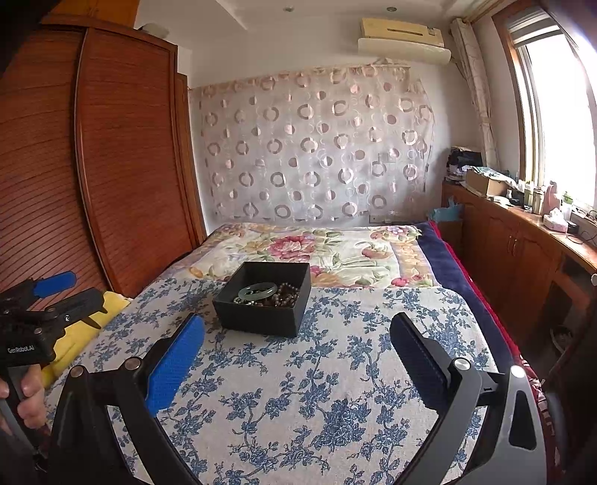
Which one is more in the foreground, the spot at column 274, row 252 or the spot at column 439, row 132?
the spot at column 274, row 252

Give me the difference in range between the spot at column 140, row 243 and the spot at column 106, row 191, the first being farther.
241 mm

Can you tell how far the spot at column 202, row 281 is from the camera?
471 mm

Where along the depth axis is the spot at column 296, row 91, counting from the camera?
1722 mm

